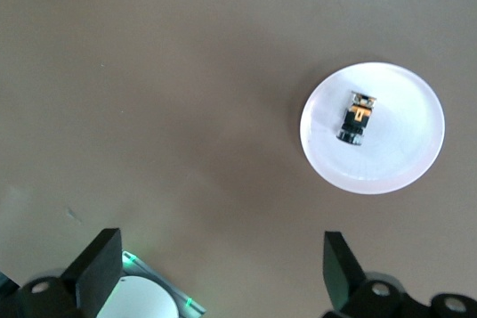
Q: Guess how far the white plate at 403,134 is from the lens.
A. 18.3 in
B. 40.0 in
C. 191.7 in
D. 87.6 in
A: A
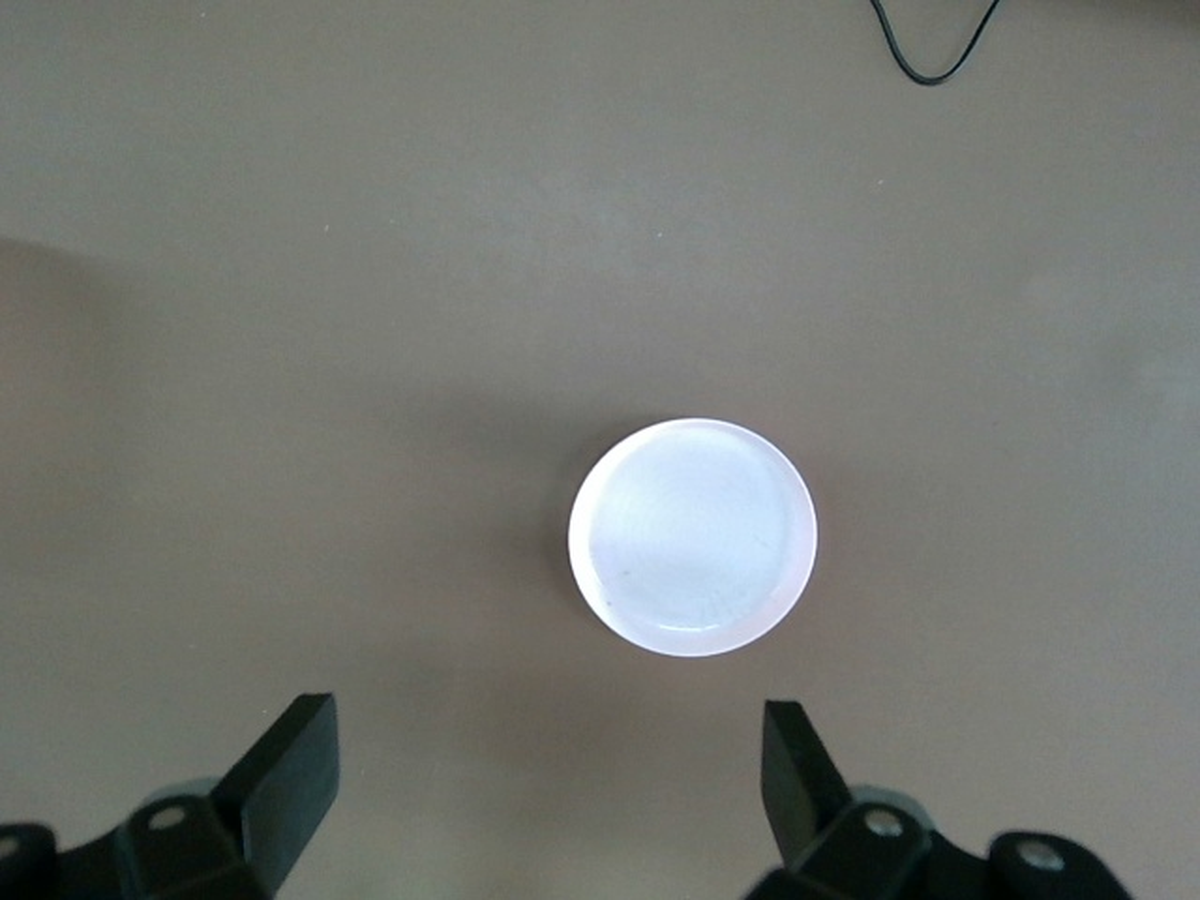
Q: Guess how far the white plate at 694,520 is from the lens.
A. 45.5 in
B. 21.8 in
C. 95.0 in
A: B
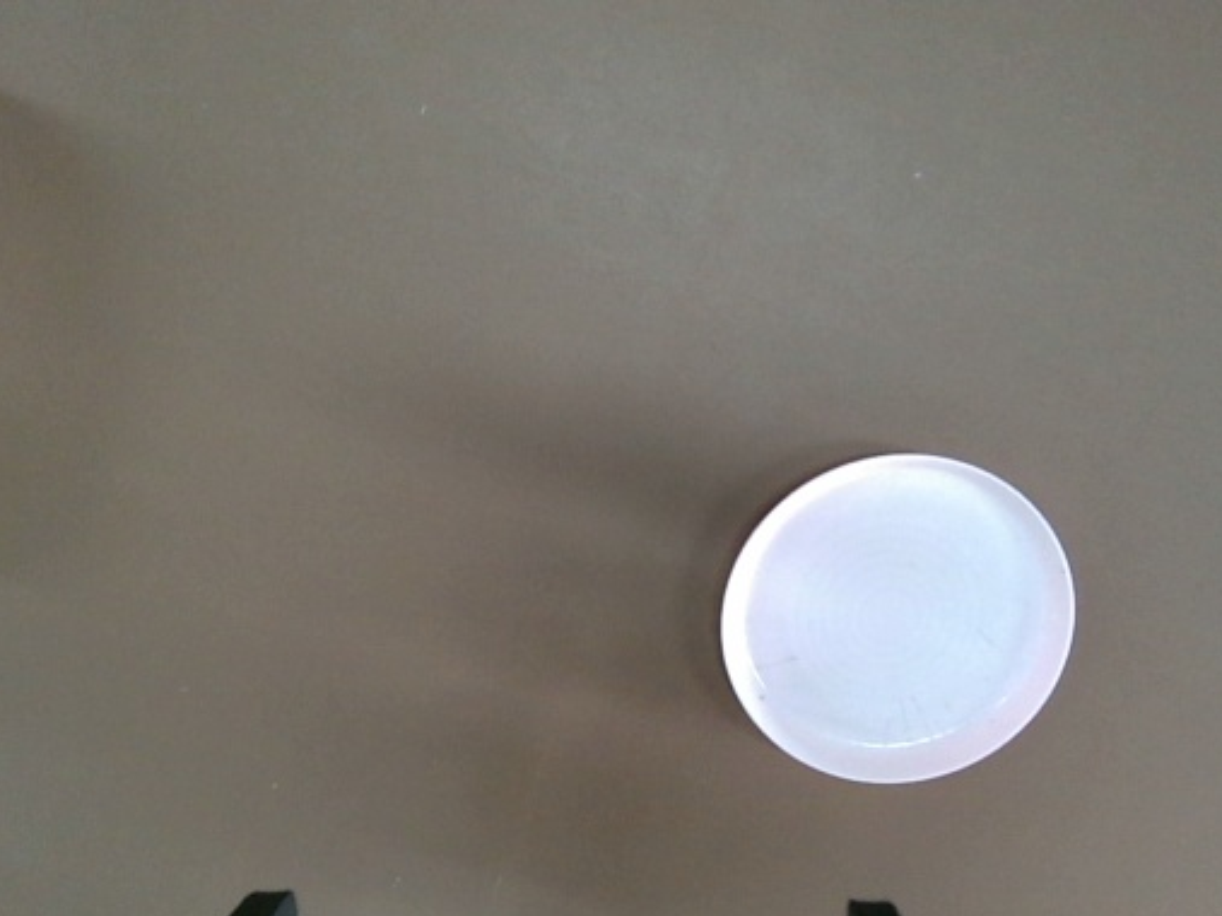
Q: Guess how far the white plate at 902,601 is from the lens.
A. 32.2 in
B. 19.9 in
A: B
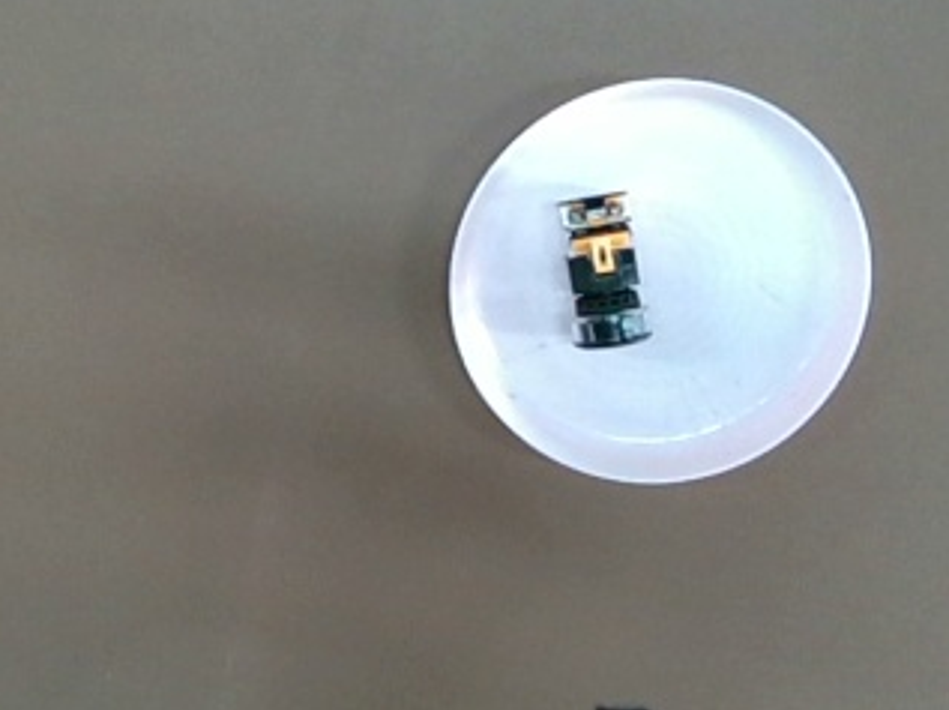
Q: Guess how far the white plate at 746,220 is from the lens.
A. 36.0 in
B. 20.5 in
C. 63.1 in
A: B
